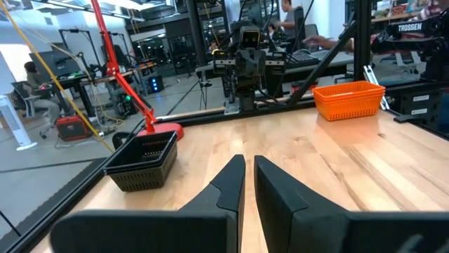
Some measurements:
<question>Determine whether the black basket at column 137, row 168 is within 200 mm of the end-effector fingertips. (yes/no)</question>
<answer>No.</answer>
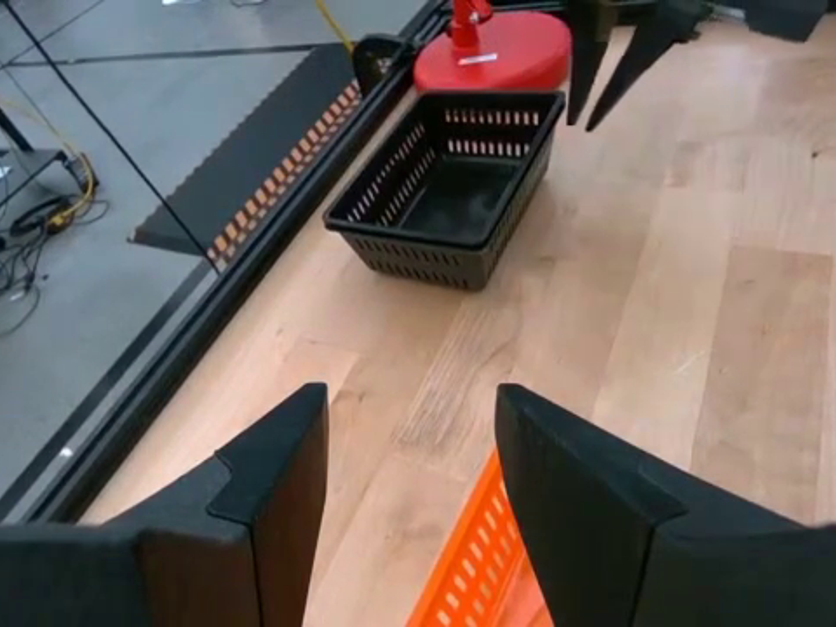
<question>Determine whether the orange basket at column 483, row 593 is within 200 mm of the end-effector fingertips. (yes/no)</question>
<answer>Yes.</answer>
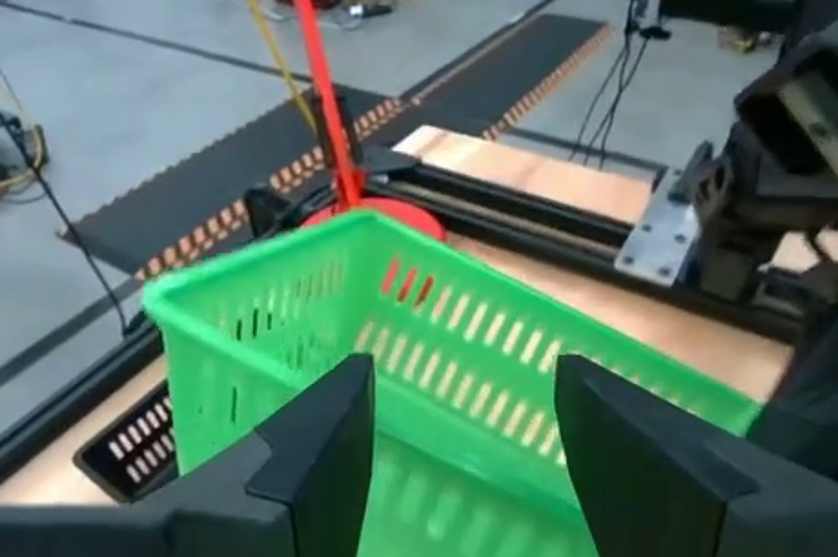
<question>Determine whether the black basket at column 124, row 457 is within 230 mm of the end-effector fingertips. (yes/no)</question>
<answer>No.</answer>
